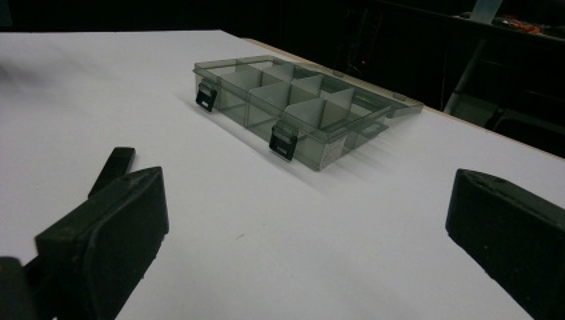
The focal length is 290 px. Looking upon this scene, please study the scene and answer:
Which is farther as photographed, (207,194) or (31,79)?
(31,79)

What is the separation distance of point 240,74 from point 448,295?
0.28m

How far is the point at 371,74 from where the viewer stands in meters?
1.94

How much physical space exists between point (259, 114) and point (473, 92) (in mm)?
1630

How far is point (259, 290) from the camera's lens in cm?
16.0

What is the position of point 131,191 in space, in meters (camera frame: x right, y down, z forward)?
(-0.036, 0.008, 0.070)

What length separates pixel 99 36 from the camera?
506 millimetres

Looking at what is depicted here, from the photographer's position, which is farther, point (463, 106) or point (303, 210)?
point (463, 106)

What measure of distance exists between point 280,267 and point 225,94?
0.20 metres

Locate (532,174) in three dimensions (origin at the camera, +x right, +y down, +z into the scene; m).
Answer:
(0.282, 0.016, 0.323)

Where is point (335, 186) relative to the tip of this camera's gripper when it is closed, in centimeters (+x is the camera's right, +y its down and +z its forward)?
(3.7, 1.6, 13.8)

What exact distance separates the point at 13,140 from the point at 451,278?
13.65 inches

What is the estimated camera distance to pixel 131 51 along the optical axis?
0.47m

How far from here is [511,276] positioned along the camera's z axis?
0.07 meters

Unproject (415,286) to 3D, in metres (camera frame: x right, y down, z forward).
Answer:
(0.083, 0.079, 0.179)

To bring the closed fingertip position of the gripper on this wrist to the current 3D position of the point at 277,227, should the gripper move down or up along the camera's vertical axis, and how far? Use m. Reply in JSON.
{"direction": "down", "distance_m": 0.041}

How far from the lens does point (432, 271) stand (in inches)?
7.49

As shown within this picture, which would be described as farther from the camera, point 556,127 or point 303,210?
point 556,127

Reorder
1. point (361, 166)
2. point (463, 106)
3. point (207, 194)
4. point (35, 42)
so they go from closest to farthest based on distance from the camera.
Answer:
point (207, 194), point (361, 166), point (35, 42), point (463, 106)

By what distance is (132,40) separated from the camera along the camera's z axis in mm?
519

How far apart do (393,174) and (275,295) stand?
0.18 metres

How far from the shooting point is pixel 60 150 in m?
0.23

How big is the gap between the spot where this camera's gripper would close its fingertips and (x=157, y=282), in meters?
0.10

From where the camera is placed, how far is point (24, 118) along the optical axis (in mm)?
266

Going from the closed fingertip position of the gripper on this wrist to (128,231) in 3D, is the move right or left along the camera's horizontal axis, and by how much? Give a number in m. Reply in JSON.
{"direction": "left", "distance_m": 0.044}

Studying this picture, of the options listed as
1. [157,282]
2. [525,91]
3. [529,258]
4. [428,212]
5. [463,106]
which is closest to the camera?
[529,258]

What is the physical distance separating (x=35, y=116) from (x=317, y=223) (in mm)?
279
